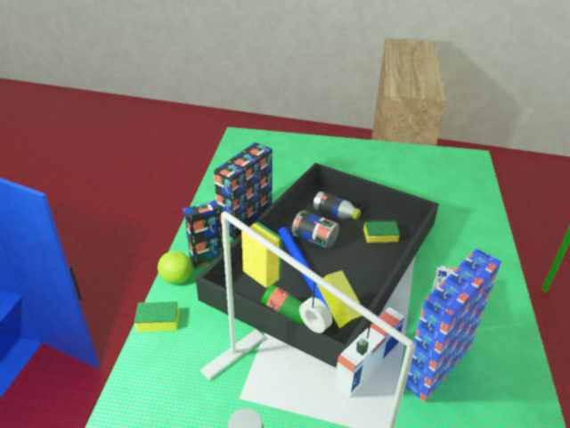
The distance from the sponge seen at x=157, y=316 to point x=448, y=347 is 2.1 ft.
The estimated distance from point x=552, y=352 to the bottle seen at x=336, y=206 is 4.6 ft.
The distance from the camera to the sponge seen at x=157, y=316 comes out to 4.1 ft.
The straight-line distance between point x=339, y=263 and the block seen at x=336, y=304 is 0.8 ft.
